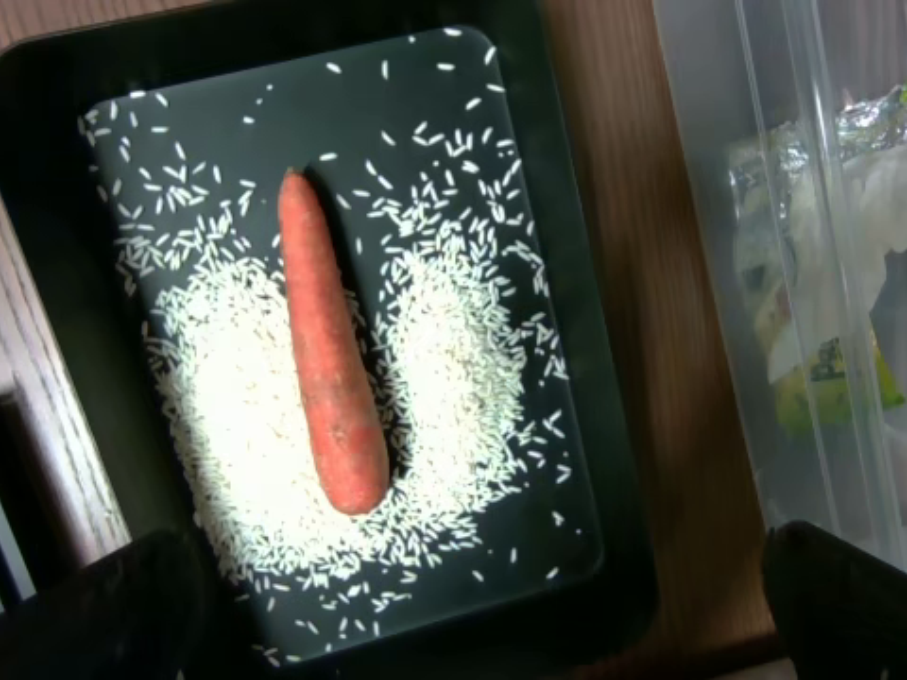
Seen from the wrist camera, is moving the black tray at (76,68) toward the carrot at (335,390) a move to the right or to the left?
[A] left
[B] right
-> [B]
Is the carrot at (335,390) narrower than a width of 0.01 metres?
[A] No
[B] Yes
-> [A]
Relative to the photo, should the black tray at (76,68) be pushed down or up so it arrives at the carrot at (335,390)?
[A] down
[B] up
-> [A]
